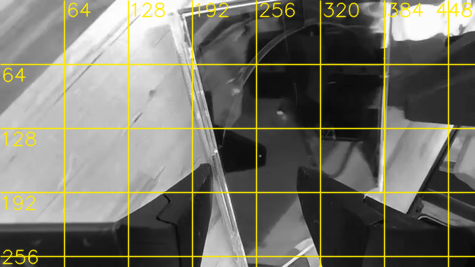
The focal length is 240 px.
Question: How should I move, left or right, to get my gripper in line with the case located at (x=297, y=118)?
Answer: Right

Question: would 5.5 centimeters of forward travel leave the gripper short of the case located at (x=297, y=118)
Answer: No

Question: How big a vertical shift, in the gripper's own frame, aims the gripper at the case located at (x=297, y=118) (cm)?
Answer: 2.0 centimeters up

